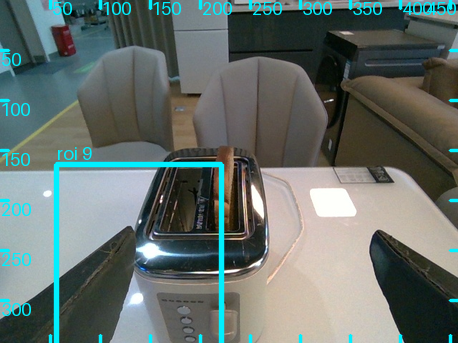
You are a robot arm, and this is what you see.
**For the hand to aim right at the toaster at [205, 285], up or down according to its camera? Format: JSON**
{"estimate": "down"}

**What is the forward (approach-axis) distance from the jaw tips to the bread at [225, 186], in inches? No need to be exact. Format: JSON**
{"estimate_in": 8}

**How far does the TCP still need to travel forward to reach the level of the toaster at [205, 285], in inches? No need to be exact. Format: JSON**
{"estimate_in": 4}

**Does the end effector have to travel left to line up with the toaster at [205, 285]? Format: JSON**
{"estimate": true}

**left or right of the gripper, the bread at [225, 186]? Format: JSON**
{"estimate": "left"}

